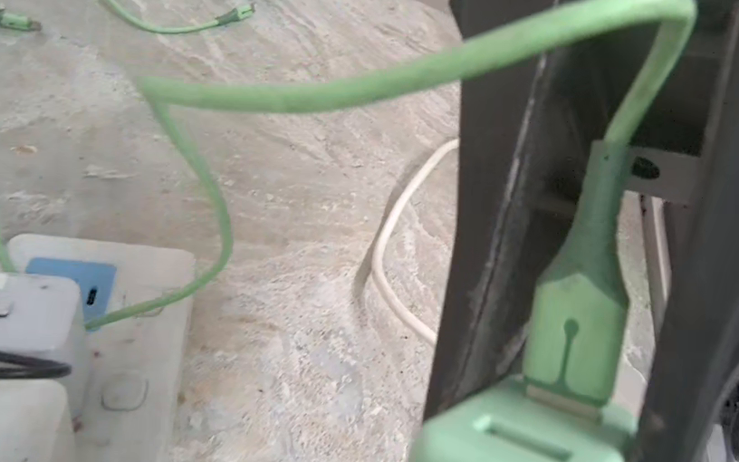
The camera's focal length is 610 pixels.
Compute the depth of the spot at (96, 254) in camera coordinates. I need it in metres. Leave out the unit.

0.311

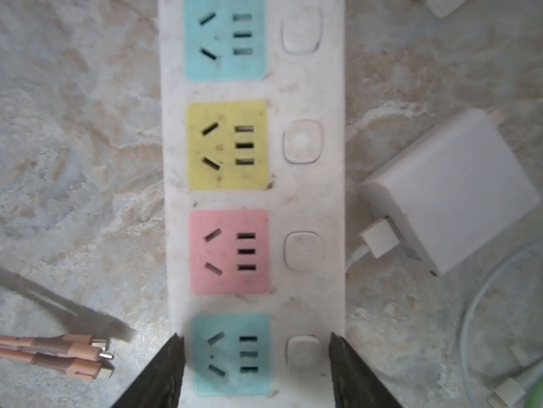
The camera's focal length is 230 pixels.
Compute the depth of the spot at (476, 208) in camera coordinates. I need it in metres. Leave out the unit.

0.105

